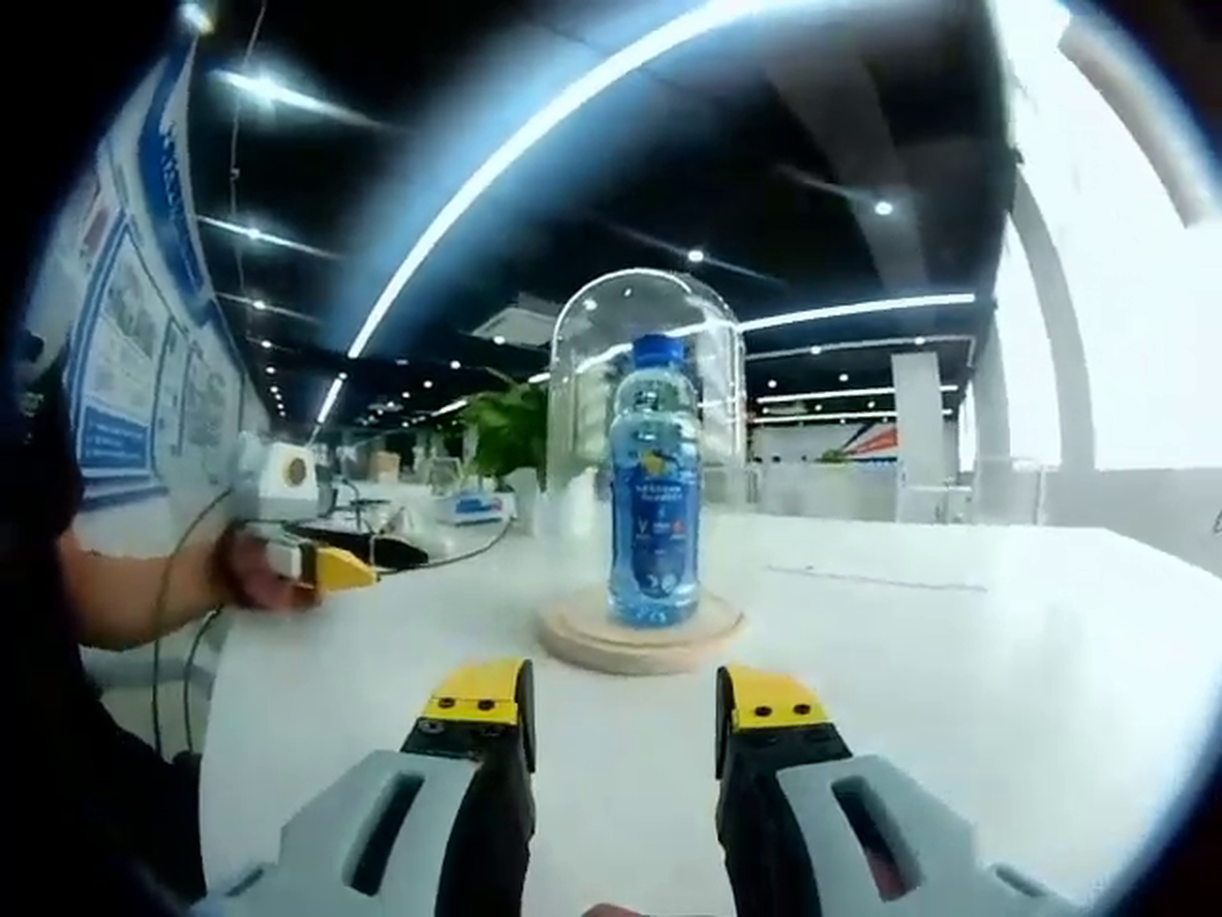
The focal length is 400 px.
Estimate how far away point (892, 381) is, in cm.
438.0
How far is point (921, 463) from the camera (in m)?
3.925
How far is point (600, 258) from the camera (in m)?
3.189
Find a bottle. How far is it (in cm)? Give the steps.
Position in the image: (655, 428)
Opposite edges: (613, 481), (699, 481)
Size in pixels = 699 - 613 = 86 px
Physical size ~ 5.9 cm
Distance from the camera = focal length * physical size / size in pixels = 400 * 5.9 / 86 = 27.4 cm
